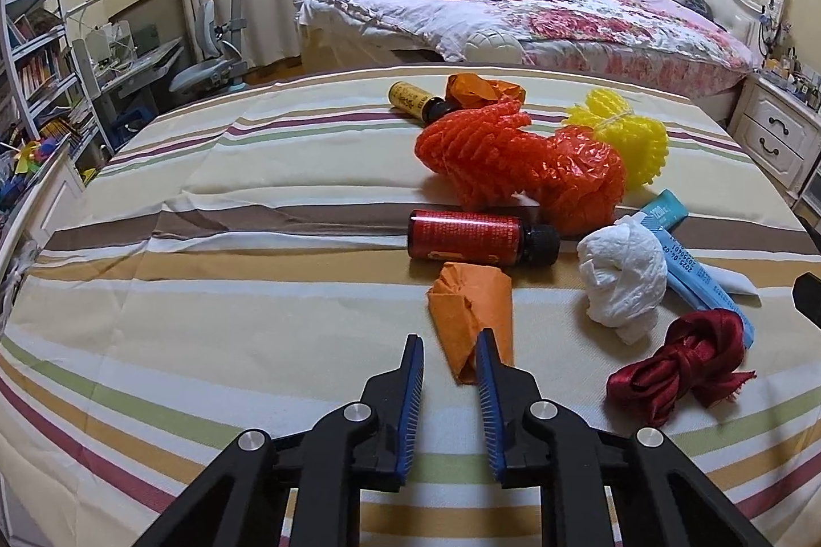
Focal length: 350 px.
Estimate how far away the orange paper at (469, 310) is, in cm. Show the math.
Physical span ≈ 5.1 cm
Opposite edges: (469, 263), (470, 384)
Span in pixels = √((470 − 469)² + (384 − 263)²) = 121 px
Depth = focal length × physical span ÷ span in pixels = 350 × 5.1 ÷ 121 = 14.8 cm
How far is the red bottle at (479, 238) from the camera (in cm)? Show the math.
Physical span ≈ 7.0 cm
Opposite edges: (407, 232), (559, 246)
Span in pixels = √((559 − 407)² + (246 − 232)²) = 153 px
Depth = focal length × physical span ÷ span in pixels = 350 × 7.0 ÷ 153 = 16.0 cm
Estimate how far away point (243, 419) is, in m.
0.116
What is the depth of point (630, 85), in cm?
35.1
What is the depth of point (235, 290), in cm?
15.8
